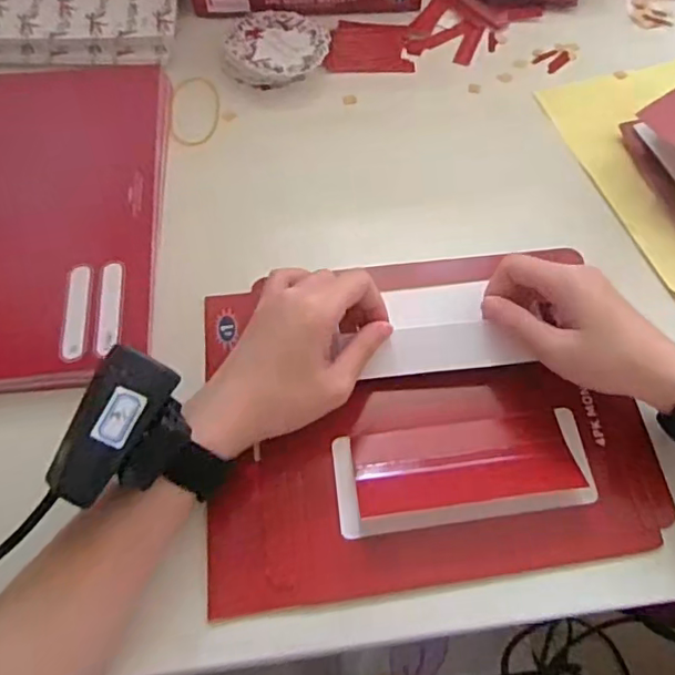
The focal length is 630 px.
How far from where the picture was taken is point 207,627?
329mm

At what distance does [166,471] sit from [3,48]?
1.379ft

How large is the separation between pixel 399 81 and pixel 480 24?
0.359ft

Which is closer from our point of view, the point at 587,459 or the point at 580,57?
the point at 587,459

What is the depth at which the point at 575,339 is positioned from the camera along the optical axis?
13.26 inches

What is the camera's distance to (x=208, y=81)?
517mm

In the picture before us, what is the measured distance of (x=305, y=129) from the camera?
0.496 meters

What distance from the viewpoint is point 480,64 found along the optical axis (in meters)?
0.526

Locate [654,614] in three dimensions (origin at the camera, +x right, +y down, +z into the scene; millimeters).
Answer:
(304, 266, 588)

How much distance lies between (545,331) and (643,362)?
0.053 m

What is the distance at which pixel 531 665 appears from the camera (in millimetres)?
561

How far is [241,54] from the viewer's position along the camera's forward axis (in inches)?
19.49

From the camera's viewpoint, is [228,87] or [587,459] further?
[228,87]

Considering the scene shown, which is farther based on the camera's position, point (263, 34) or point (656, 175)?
point (263, 34)

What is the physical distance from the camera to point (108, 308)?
0.402 metres

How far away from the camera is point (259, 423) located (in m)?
0.329

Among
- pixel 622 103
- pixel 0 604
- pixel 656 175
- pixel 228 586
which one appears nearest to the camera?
pixel 0 604

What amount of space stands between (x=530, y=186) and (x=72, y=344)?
0.336 m

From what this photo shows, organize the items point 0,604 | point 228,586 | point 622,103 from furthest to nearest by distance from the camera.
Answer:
point 622,103 → point 228,586 → point 0,604

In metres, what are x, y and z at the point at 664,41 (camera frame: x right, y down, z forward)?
(0.293, -0.265, 0.537)

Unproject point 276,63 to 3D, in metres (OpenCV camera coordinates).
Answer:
(-0.047, -0.213, 0.491)

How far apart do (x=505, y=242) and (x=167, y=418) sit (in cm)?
27.7

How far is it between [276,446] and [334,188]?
206mm
